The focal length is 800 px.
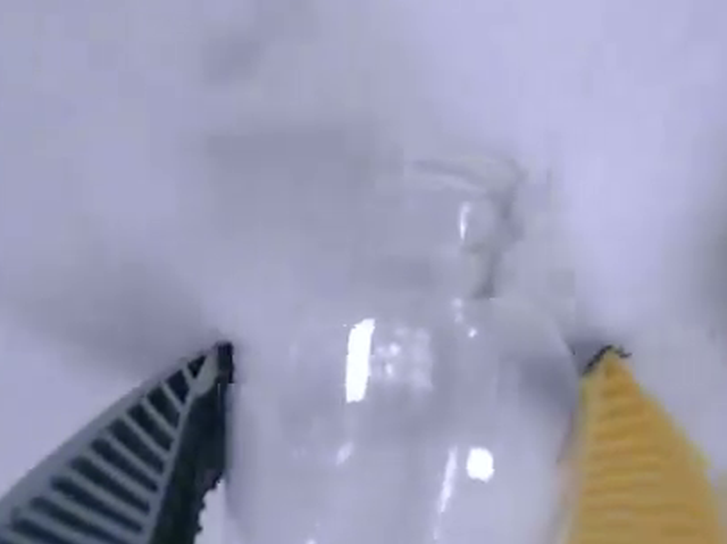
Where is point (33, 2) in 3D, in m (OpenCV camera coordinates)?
(-0.039, -0.032, 0.092)

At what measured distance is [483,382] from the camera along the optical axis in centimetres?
11.6

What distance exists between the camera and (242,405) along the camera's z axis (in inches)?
4.62

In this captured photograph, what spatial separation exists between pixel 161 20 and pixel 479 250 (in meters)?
0.051

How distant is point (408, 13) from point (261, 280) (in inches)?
1.60

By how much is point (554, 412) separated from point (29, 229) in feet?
0.254

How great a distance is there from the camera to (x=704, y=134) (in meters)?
0.108

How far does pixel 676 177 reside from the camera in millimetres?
111

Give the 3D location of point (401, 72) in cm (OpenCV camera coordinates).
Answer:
(0.5, -2.5, 10.1)

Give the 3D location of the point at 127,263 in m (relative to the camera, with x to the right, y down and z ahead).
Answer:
(-0.033, -0.001, 0.109)

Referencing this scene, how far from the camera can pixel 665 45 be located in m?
0.102

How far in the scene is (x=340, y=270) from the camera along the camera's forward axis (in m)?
0.110

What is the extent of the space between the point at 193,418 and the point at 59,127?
1.62 inches

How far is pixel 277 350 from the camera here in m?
0.115

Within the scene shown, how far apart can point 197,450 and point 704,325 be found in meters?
0.074

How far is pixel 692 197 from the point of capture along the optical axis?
11.2 centimetres

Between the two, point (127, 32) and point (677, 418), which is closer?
point (127, 32)

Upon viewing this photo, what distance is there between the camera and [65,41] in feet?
0.311

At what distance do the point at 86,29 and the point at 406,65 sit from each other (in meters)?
0.039
